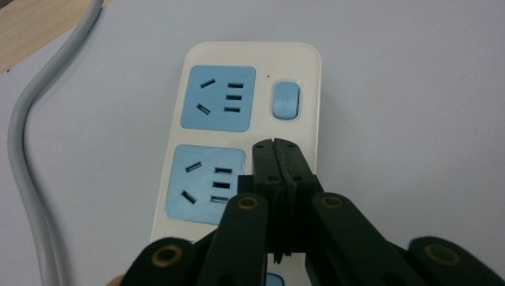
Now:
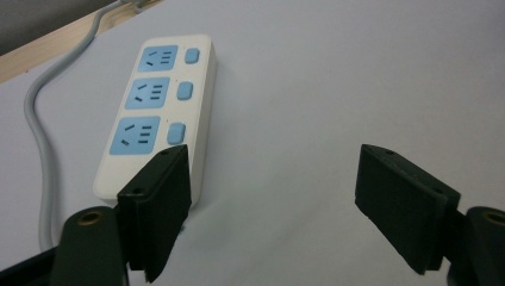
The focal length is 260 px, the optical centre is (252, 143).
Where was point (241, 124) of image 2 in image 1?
hidden
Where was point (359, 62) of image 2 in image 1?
out of view
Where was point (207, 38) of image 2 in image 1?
[314, 55]
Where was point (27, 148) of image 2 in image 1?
[22, 223]
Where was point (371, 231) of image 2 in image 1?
out of view
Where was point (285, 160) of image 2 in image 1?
out of view
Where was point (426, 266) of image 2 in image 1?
on the gripper
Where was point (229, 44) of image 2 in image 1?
[335, 45]
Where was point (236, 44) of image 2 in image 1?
[349, 47]
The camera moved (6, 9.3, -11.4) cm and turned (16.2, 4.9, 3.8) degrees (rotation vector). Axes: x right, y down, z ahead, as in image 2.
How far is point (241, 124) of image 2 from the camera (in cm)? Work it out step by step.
In image 1: hidden, so can't triangulate
Depth ≈ 23.0 cm
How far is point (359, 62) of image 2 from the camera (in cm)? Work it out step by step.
In image 1: out of view, so can't triangulate
Depth ≈ 25.6 cm
